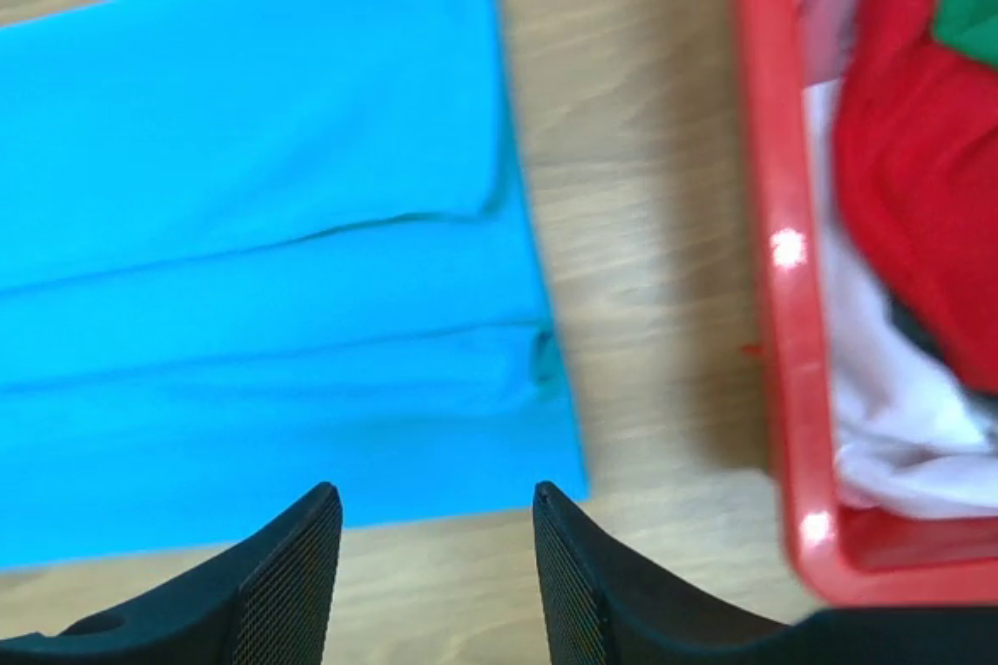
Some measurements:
Moving forward 0.09 meters along where it's aimed, does the hand stay short of the teal cloth at 961,33?
A: No
B: Yes
Answer: B
right of the claw: the teal cloth at 961,33?
A: Yes
B: No
Answer: A
In this wrist-cam shot, is the red tray at 859,558 on the left or the right side of the fingers?
A: right
B: left
Answer: A
What distance along the pointing axis separates the jaws from the red tray at 859,558? (in metres)
Answer: 0.010 meters
